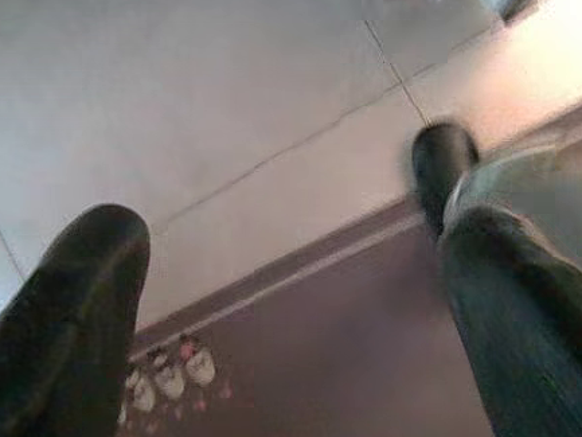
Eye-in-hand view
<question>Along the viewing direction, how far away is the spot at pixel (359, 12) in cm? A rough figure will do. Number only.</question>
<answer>61</answer>
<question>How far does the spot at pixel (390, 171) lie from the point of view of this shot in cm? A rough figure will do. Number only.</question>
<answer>63</answer>
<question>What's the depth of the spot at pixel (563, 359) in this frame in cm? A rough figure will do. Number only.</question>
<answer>7</answer>
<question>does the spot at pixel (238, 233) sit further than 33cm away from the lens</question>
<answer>Yes</answer>
